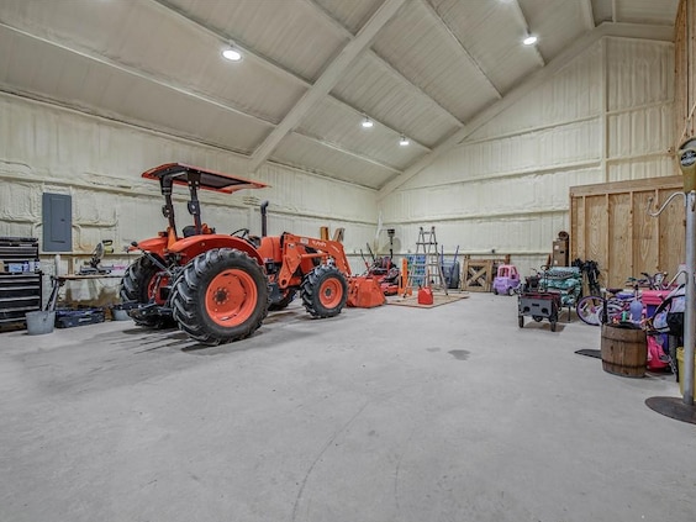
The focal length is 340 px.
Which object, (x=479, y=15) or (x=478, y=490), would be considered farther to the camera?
(x=479, y=15)

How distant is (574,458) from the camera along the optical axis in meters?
1.74

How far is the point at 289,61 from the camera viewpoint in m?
7.76

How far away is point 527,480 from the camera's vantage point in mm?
1581

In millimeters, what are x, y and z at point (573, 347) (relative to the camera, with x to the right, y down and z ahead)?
(2733, 1047, 3994)

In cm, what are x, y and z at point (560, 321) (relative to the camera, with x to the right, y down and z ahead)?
(372, 106, 577)

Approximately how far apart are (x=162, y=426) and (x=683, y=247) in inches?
332

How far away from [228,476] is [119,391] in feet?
5.66

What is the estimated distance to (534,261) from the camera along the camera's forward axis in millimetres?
10530

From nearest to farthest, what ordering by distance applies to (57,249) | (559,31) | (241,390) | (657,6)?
(241,390), (57,249), (657,6), (559,31)

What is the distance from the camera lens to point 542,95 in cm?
1046

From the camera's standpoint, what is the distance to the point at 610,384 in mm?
2802

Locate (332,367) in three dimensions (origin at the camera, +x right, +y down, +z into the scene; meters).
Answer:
(-0.15, 1.05, 3.39)

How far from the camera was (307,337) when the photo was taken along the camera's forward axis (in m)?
4.66

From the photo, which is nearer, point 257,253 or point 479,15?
point 257,253

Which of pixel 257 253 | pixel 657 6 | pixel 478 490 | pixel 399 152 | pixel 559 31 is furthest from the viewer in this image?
pixel 399 152

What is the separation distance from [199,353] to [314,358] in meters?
1.32

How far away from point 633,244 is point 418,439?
7022mm

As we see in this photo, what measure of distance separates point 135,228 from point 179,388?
230 inches

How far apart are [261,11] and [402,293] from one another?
684cm

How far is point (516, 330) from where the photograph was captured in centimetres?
500

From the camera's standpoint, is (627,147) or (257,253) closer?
(257,253)

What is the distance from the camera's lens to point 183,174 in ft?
15.4
